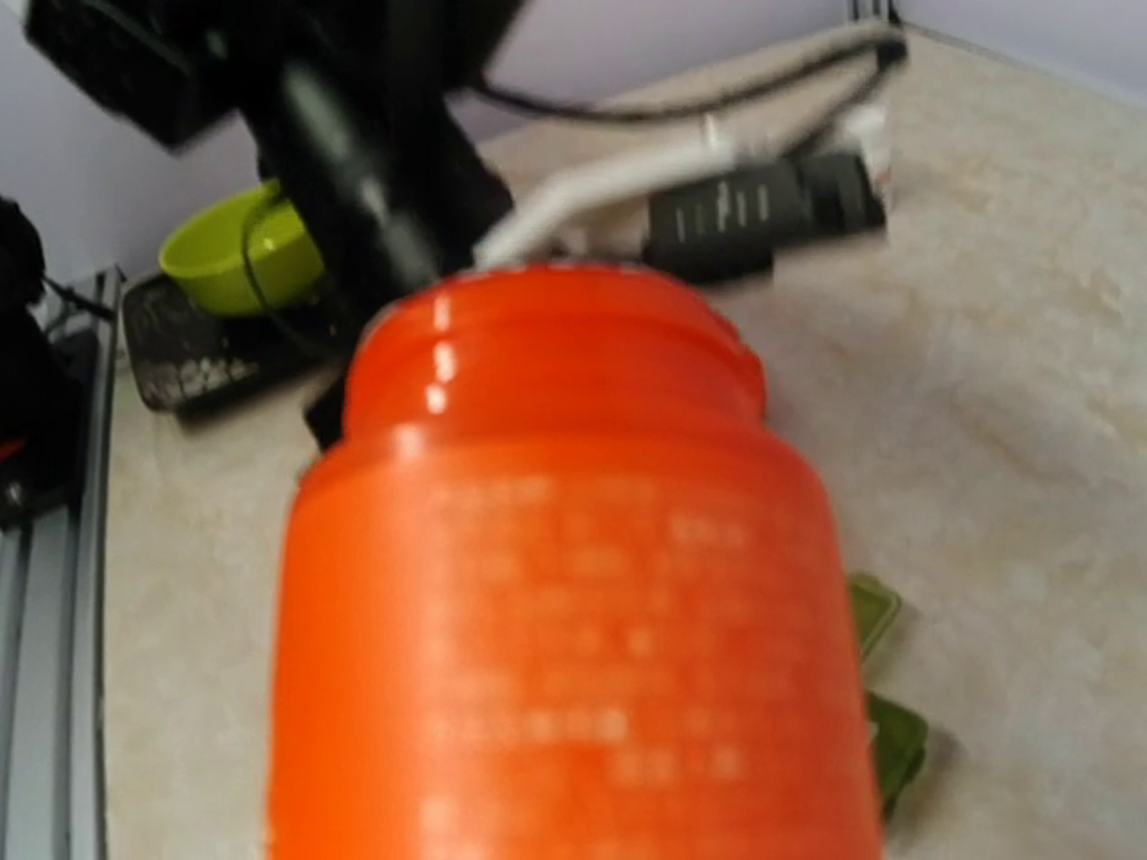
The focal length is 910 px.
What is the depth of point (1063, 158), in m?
0.521
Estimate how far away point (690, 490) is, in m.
0.064
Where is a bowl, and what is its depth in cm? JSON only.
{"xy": [198, 249], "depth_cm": 57.0}
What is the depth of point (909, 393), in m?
0.387
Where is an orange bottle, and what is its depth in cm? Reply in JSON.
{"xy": [567, 644], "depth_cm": 5.7}
